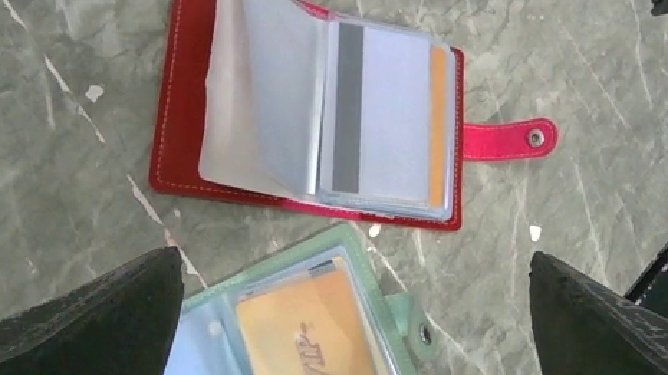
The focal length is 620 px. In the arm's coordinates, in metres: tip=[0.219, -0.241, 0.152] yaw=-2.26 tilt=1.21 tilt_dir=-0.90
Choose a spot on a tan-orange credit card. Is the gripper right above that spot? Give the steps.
Tan-orange credit card: pixel (302, 323)
Spot straight below the gripper: (212, 302)
Gap right in the picture ≈ 0.041 m
Gap up in the picture ≈ -0.007 m
Picture right, in the arm's axes = (cos(yaw), sin(yaw)) = (cos(-2.26), sin(-2.26)) = (-0.636, -0.772)
Picture up, in the arm's axes = (-sin(yaw), cos(yaw)) = (0.772, -0.636)
Move = gap right × picture right + gap up × picture up = 0.041 × (-0.636, -0.772) + (-0.007) × (0.772, -0.636) = (-0.031, -0.027) m
Goal = tip + move = (0.219, -0.241) + (-0.031, -0.027) = (0.188, -0.268) m
Distance to move = √((-0.031)² + (-0.027)²) = 0.041 m
Lined up (within 0.02 m)? 0.041 ≥ 0.02, so no
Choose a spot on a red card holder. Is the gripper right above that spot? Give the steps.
Red card holder: pixel (489, 142)
Spot straight below the gripper: (212, 302)
Gap right in the picture ≈ 0.146 m
Gap up in the picture ≈ 0.096 m
Picture right, in the arm's axes = (cos(yaw), sin(yaw)) = (cos(-2.26), sin(-2.26)) = (-0.636, -0.772)
Picture up, in the arm's axes = (-sin(yaw), cos(yaw)) = (0.772, -0.636)
Move = gap right × picture right + gap up × picture up = 0.146 × (-0.636, -0.772) + 0.096 × (0.772, -0.636) = (-0.019, -0.174) m
Goal = tip + move = (0.219, -0.241) + (-0.019, -0.174) = (0.200, -0.415) m
Distance to move = √((-0.019)² + (-0.174)²) = 0.175 m
Lined up (within 0.02 m)? 0.175 ≥ 0.02, so no
